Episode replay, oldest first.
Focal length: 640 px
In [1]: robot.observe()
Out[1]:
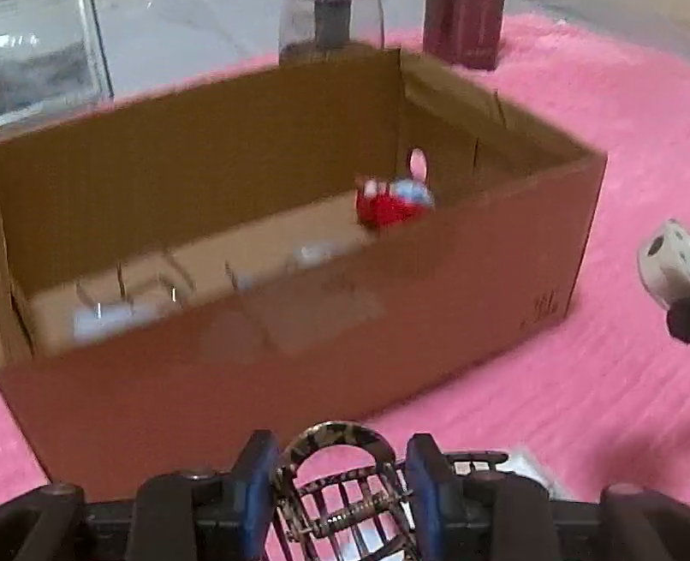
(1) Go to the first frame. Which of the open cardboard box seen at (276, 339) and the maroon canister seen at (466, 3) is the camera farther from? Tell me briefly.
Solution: The maroon canister, I'd say.
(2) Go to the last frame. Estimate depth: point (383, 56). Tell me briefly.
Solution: 47.6 cm from the camera.
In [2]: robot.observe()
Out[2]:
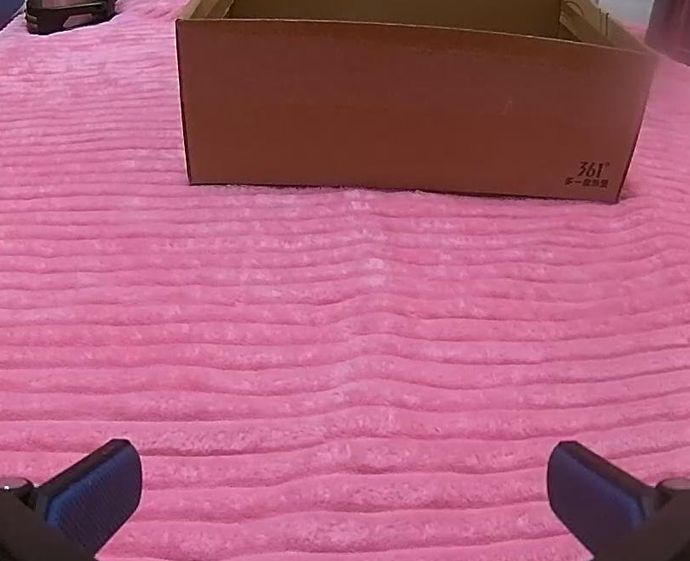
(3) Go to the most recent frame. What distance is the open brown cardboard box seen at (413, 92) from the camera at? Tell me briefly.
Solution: About 41.6 cm.
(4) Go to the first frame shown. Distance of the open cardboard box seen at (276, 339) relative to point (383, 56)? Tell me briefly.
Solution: I get 28.7 cm.
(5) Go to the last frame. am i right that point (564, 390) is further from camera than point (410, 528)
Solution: Yes.
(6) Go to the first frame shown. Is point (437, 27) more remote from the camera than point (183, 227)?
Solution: Yes.
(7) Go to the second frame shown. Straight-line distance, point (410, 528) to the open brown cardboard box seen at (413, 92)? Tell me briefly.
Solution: Somewhere around 28.3 cm.
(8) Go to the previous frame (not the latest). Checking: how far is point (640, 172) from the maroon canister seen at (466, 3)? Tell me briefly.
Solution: Approximately 35.8 cm.
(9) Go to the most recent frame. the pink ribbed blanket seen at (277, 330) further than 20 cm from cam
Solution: Yes.
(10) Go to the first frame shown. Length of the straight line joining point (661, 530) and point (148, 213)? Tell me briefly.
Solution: That's roughly 42.0 cm.
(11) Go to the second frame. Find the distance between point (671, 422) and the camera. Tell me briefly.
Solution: Maybe 30.6 cm.
